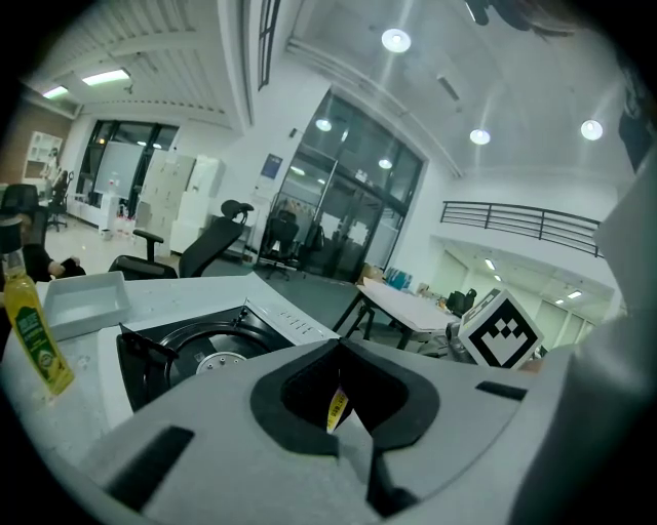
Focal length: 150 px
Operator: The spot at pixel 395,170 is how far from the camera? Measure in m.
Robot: 3.913 m
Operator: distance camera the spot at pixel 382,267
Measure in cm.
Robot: 458.6 cm
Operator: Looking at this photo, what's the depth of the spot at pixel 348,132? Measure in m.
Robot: 3.135 m
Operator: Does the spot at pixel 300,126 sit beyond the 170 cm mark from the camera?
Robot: yes
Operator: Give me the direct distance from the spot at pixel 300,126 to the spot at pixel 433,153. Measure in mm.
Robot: 3955 mm
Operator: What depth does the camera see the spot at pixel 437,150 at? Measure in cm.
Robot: 349.5 cm
